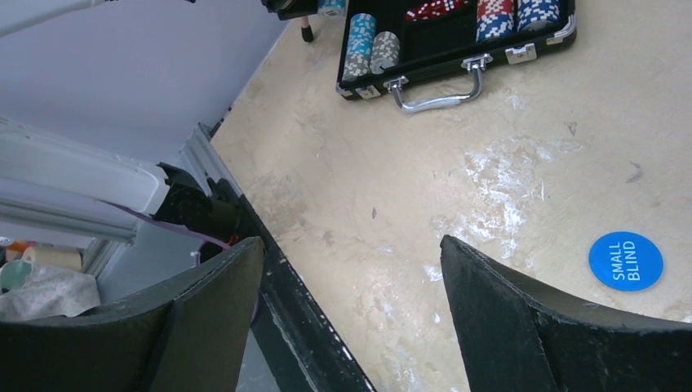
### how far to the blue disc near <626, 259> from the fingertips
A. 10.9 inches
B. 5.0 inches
A.

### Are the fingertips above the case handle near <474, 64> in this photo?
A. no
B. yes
A.

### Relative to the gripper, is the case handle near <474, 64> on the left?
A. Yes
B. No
B.

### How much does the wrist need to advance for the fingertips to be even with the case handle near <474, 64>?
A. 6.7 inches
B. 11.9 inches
B.

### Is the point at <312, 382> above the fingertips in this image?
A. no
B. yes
A.

